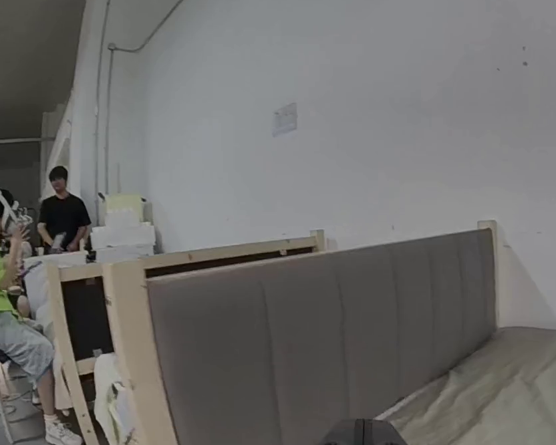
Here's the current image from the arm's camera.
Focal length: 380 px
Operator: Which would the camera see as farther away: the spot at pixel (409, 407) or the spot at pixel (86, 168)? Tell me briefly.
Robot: Probably the spot at pixel (86, 168).
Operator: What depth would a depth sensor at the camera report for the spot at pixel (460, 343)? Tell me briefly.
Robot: I'd say 93.0 cm.
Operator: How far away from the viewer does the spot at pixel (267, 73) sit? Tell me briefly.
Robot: Roughly 224.3 cm.
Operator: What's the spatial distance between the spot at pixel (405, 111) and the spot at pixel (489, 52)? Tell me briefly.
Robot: About 43.2 cm, straight-line.
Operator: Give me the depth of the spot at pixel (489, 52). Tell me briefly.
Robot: 117.1 cm or so.
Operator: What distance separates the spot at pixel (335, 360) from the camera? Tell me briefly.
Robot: I'd estimate 63.9 cm.
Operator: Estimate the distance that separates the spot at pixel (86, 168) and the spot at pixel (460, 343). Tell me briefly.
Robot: roughly 430.4 cm
